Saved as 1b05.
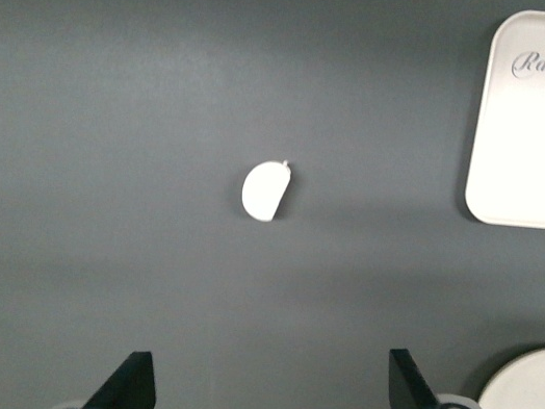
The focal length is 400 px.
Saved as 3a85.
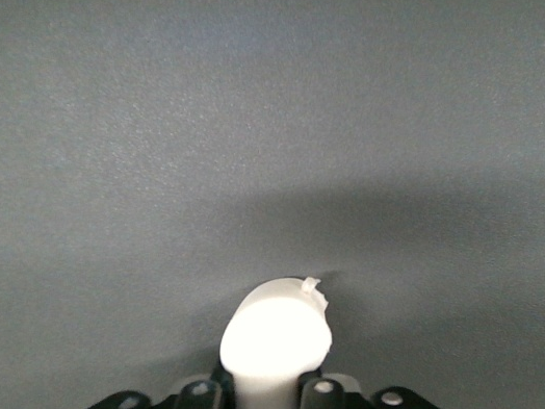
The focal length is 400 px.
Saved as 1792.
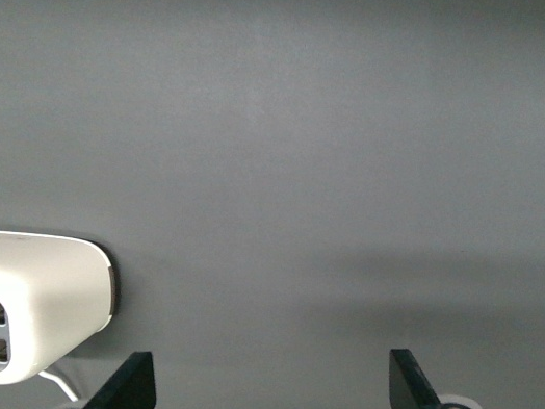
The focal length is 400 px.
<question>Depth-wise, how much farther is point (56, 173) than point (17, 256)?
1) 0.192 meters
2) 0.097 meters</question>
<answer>2</answer>
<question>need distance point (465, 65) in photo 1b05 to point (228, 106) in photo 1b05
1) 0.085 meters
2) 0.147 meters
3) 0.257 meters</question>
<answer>3</answer>
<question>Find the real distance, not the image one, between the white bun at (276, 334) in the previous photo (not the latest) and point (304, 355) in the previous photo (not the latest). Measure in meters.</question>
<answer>0.011 meters.</answer>
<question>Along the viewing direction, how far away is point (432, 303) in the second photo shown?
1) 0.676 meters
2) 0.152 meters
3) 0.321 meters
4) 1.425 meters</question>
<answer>2</answer>
